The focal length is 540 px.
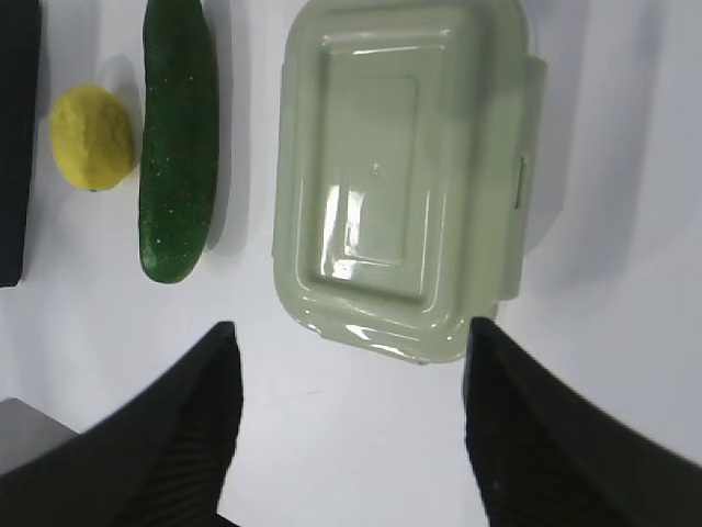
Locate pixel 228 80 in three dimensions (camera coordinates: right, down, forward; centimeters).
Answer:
(-7.3, -9.6, 31.8)

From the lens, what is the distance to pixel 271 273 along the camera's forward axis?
1.029ft

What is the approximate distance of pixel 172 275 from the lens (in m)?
0.305

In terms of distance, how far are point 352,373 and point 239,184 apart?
128 millimetres

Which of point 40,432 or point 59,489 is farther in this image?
point 40,432

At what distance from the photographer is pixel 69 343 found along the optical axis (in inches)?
16.86

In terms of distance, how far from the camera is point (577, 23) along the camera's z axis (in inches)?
8.54

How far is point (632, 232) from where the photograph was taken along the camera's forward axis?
8.37 inches

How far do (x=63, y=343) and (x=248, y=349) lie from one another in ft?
0.653

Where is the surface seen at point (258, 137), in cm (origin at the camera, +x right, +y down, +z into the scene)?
(-5.4, -6.1, 30.9)

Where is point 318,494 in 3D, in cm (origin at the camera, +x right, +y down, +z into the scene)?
(-2.0, 14.3, 30.9)

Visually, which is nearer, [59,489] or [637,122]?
[59,489]

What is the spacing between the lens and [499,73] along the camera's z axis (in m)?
0.185

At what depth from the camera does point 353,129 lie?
0.211 metres

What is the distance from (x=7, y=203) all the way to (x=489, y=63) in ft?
1.275

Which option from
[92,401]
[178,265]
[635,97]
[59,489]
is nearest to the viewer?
[59,489]

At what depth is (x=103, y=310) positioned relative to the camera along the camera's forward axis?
402 millimetres

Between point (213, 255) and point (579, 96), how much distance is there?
22.5cm

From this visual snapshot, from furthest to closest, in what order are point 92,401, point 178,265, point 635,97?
point 92,401, point 178,265, point 635,97

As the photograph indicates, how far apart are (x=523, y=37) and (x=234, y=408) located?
0.152 meters

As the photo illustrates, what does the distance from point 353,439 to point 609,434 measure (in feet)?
0.768

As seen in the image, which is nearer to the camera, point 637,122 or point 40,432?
point 637,122

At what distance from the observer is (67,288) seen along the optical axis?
1.389 ft
